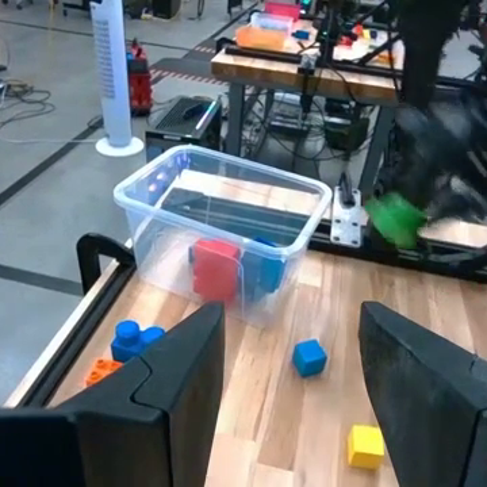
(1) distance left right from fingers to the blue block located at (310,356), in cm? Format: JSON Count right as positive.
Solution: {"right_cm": 5.3}
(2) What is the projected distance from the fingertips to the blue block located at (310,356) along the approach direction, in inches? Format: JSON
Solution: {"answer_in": 14.0}
